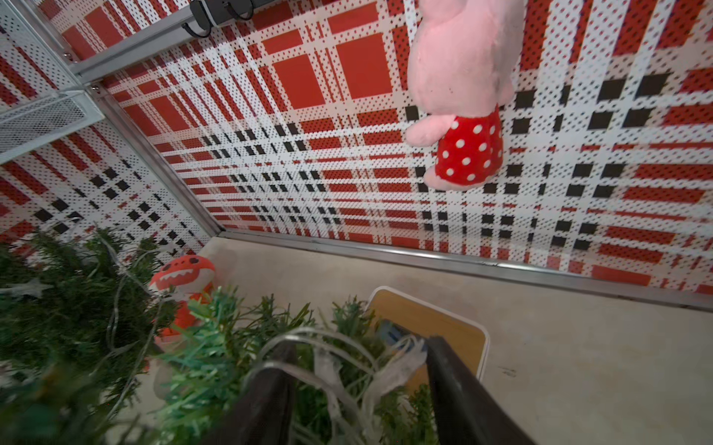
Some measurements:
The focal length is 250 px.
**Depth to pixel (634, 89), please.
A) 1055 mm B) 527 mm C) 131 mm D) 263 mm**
D

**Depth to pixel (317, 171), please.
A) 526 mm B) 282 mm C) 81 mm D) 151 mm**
A

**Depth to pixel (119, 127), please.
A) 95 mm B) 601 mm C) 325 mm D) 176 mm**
B

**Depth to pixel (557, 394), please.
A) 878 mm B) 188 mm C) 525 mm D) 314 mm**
D

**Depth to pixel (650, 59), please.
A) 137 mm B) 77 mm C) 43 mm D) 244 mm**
D

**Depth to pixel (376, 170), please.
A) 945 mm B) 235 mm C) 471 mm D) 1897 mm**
C

